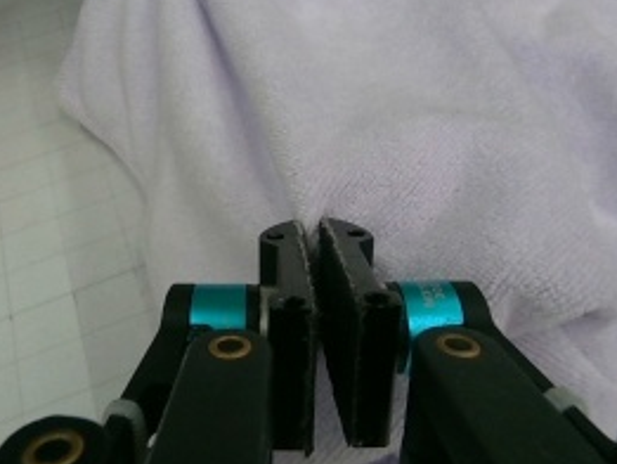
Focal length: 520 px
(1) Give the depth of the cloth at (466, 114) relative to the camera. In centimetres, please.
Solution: About 15.3 cm.
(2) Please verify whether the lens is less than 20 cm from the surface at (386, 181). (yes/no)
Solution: Yes.
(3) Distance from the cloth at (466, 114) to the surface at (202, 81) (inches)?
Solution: About 3.3 in.
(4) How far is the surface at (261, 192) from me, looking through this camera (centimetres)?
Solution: About 14.8 cm.
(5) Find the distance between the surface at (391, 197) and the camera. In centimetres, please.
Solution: About 13.3 cm.
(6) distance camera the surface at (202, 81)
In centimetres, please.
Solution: About 16.8 cm.
